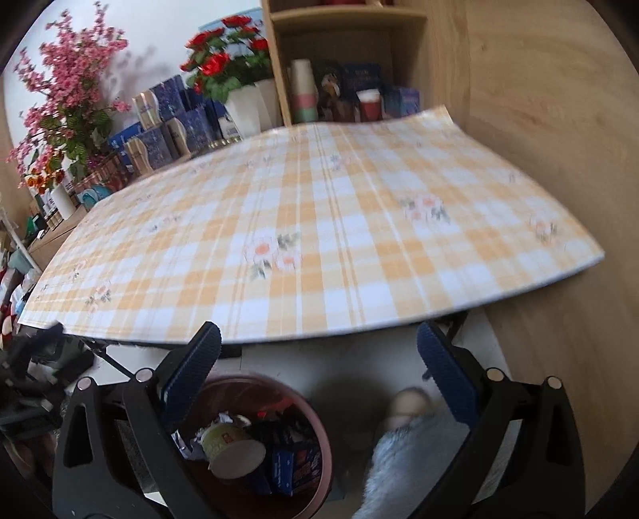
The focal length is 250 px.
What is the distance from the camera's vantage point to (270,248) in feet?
0.868

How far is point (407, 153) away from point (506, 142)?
0.313m

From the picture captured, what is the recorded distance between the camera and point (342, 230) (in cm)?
27.0

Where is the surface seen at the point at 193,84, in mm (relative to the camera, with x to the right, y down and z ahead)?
(-334, -451, 468)

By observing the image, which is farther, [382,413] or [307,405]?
[382,413]

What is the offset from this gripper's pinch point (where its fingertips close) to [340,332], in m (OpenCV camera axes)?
(0.015, 0.023, 0.054)

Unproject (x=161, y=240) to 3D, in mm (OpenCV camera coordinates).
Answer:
(-238, -23, 315)

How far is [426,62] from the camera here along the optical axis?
490 mm

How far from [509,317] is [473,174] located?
45.5cm

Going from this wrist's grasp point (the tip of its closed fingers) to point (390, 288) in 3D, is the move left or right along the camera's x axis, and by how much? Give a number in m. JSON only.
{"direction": "right", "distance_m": 0.060}

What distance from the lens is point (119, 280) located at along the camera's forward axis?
26.5cm

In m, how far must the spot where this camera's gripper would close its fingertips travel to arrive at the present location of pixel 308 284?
0.093

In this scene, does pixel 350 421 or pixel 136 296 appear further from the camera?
pixel 350 421

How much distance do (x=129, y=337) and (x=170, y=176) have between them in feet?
1.651

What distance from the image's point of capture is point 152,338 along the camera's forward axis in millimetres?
192

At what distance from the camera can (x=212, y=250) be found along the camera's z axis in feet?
0.911

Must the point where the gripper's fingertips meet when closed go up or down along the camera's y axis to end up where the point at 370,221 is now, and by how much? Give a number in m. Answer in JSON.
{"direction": "up", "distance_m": 0.075}

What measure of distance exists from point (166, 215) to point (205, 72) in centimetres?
37.6

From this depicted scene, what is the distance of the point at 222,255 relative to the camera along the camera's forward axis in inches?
10.55

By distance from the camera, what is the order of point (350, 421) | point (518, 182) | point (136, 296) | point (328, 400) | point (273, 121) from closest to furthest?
point (136, 296)
point (518, 182)
point (350, 421)
point (328, 400)
point (273, 121)

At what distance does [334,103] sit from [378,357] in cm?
75.3

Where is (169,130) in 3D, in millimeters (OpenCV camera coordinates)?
(-577, -480, 723)

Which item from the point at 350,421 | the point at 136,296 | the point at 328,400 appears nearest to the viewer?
the point at 136,296

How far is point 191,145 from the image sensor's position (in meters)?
0.788

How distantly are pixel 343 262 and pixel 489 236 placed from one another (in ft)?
0.564

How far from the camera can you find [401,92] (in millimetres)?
606
